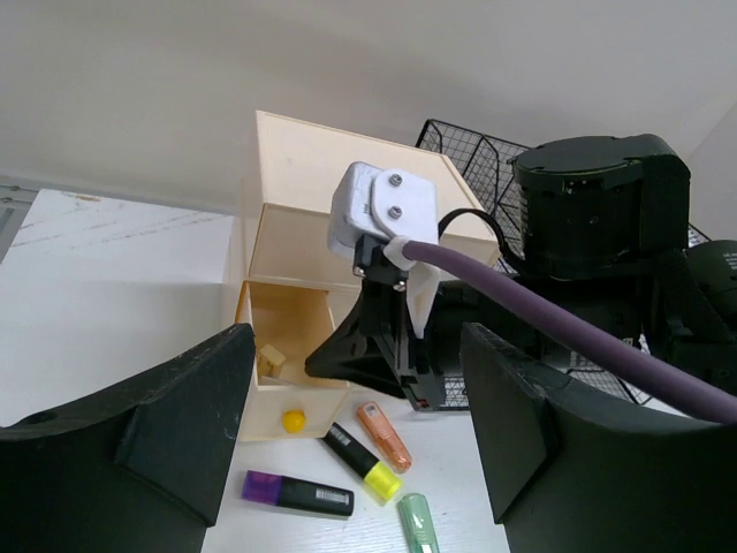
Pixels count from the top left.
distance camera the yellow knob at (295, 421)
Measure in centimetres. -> 34.7 centimetres, roughly.
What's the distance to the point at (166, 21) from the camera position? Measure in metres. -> Maybe 0.543 metres.
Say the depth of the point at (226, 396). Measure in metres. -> The camera is 0.122 metres from the point at (226, 396).
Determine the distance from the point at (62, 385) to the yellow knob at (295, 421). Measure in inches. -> Straight line: 9.8 inches.
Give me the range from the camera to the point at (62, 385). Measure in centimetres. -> It's 42.4 centimetres away.
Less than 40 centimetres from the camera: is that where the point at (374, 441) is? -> No
